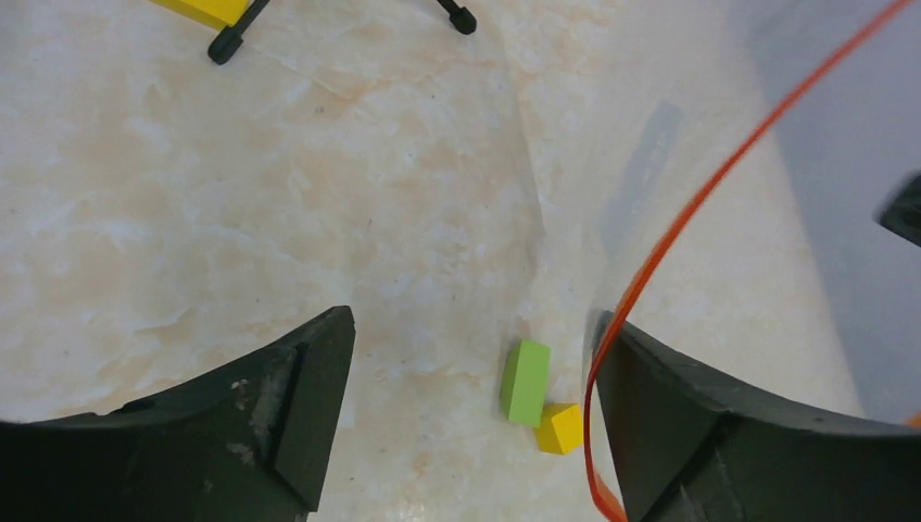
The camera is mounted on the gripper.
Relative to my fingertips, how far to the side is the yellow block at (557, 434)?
0.06 m right
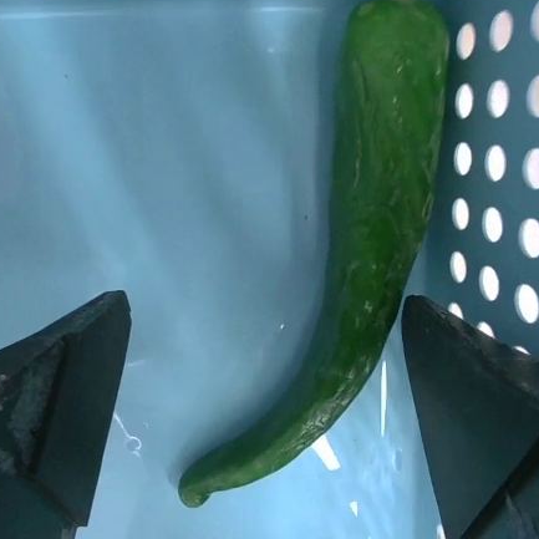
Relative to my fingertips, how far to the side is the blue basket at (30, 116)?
0.07 m left
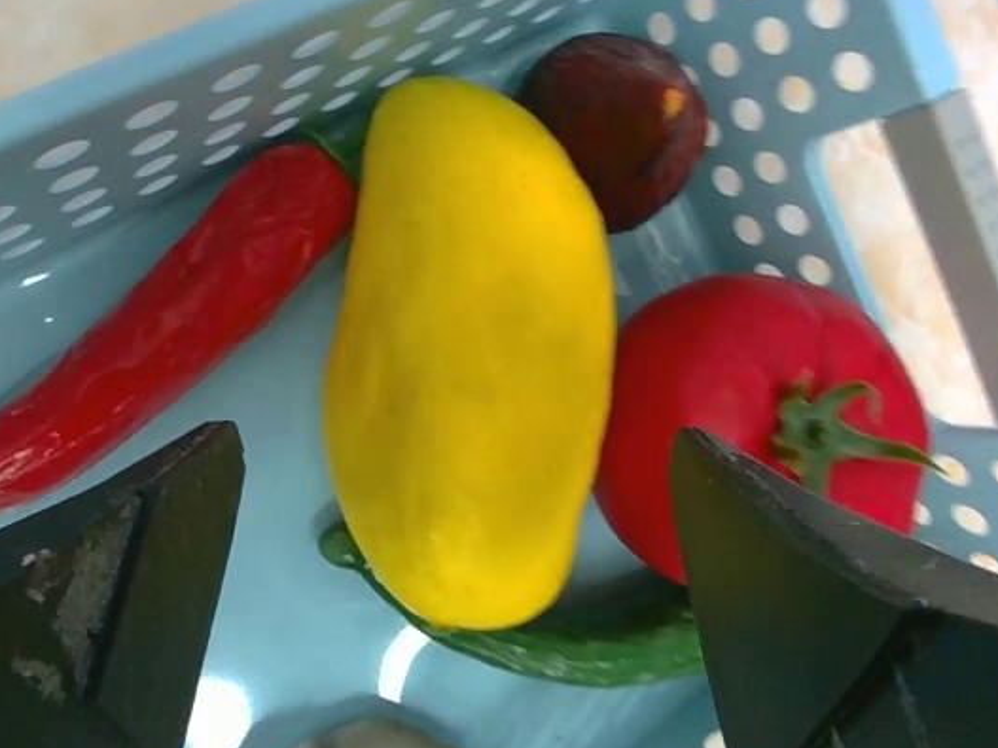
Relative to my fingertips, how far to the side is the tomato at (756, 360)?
0.07 m right
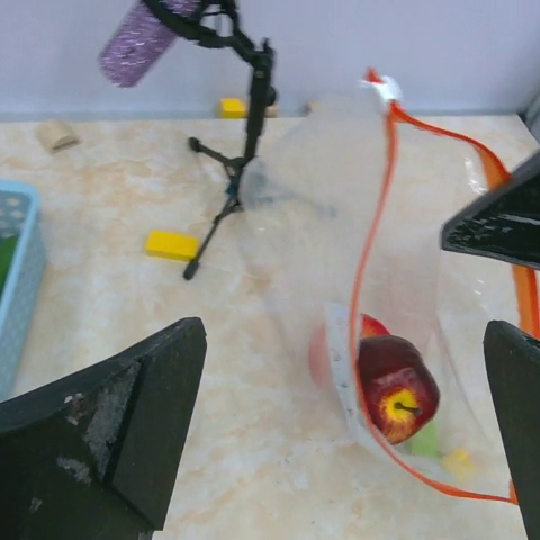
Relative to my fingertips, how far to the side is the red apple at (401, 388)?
0.04 m right
